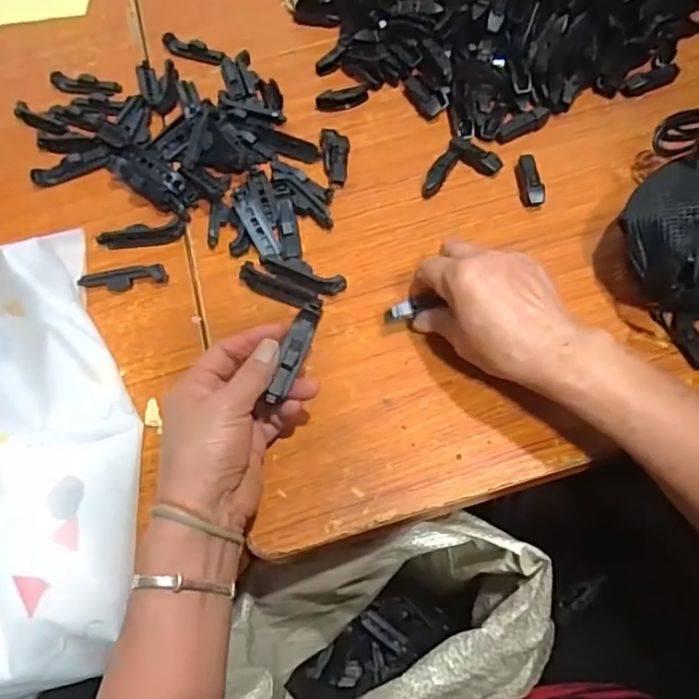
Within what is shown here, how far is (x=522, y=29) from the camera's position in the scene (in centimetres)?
56.7

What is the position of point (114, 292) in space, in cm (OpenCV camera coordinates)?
(-20.1, -4.9, 50.1)

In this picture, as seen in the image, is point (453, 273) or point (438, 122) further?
point (438, 122)

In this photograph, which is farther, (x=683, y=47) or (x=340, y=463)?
(x=683, y=47)

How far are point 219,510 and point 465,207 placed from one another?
0.332 meters

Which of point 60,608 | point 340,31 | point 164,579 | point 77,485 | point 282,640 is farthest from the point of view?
point 340,31

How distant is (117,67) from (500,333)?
20.42 inches

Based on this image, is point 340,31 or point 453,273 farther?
point 340,31

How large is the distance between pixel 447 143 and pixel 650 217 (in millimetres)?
204

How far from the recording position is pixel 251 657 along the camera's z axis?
519mm

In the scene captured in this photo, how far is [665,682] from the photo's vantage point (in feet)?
1.330

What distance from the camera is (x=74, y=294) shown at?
1.611 ft

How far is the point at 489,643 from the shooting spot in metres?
0.429

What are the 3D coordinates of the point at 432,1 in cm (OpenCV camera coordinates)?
(8.1, -33.8, 56.7)

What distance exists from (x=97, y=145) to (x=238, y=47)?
0.190 m

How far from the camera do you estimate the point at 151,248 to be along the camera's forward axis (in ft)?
1.692

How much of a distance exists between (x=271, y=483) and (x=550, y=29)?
0.481m

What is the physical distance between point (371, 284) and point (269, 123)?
0.208 metres

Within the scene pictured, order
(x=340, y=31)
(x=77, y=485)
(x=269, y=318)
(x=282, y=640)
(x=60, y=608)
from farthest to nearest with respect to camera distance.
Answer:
1. (x=340, y=31)
2. (x=282, y=640)
3. (x=269, y=318)
4. (x=77, y=485)
5. (x=60, y=608)

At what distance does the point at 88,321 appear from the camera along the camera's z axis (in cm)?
47.9

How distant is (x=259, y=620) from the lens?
53.7cm

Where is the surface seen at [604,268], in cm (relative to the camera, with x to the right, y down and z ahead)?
(20.9, -6.6, 47.8)

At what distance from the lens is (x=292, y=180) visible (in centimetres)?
52.6
